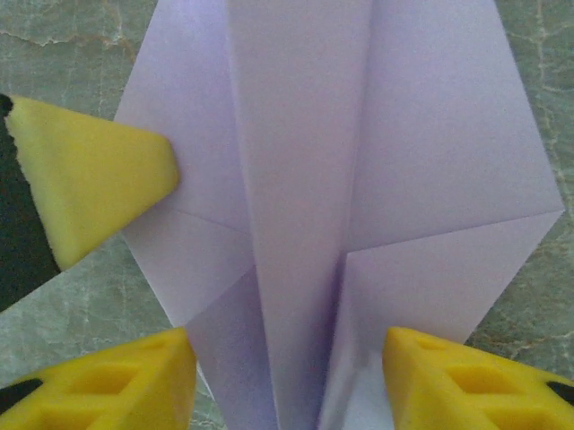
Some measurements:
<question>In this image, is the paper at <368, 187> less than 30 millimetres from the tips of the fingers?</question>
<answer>No.</answer>
